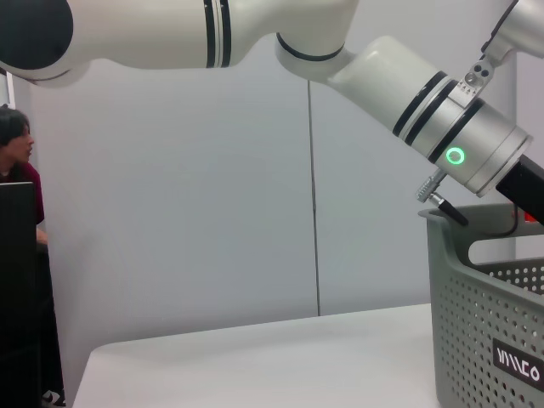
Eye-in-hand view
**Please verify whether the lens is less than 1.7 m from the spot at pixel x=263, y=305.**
yes

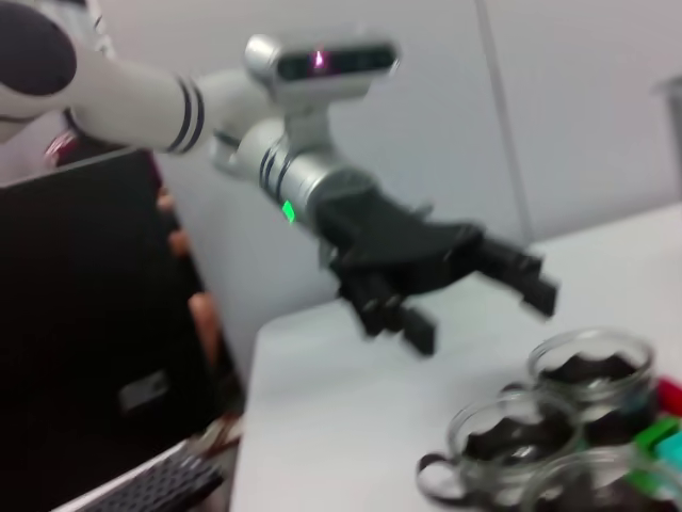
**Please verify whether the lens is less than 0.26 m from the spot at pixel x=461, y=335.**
no

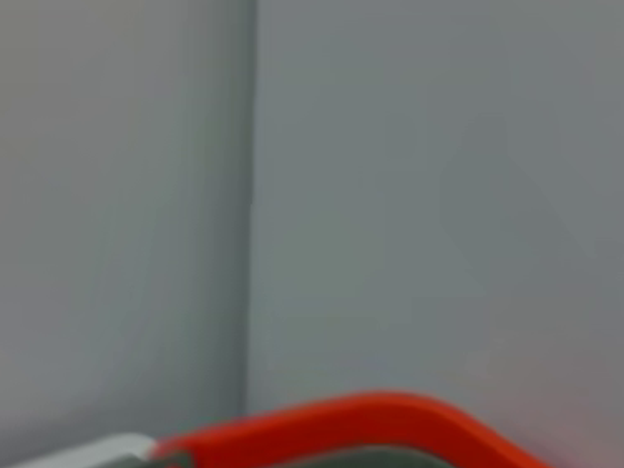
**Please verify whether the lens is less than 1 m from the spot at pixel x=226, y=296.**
yes

